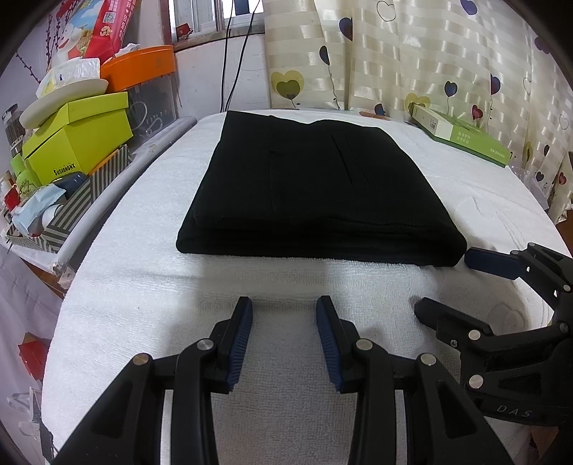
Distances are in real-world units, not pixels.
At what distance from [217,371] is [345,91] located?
0.488m

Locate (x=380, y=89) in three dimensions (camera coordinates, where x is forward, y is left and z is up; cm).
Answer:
(31.9, -19.2, 30.9)

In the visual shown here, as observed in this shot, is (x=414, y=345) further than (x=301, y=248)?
No

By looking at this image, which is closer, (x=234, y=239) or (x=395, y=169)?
(x=234, y=239)

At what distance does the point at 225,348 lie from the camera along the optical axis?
7.5 centimetres

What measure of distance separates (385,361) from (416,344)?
55 mm

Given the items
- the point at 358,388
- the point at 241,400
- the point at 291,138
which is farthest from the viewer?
the point at 291,138

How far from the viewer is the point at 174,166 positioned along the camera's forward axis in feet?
0.789

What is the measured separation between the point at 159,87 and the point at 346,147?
46.5 centimetres

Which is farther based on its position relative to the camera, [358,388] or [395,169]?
[395,169]

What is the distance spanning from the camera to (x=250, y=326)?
11.1 cm

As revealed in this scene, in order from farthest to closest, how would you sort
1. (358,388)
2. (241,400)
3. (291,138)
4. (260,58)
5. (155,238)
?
1. (260,58)
2. (291,138)
3. (155,238)
4. (241,400)
5. (358,388)

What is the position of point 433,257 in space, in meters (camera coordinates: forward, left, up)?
(0.123, -0.102, -0.007)

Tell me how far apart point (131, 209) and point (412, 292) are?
26.1 centimetres

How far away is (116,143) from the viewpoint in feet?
0.901

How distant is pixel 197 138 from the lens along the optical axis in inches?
11.74

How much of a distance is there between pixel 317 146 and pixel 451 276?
155 millimetres

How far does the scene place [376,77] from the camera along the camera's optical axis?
298mm

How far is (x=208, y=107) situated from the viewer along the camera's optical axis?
0.455 metres

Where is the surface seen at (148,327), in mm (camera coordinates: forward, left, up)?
(113, 85, -51)

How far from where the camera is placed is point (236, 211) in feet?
0.410

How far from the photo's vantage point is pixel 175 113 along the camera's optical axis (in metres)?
0.448

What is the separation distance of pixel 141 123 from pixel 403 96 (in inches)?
22.59
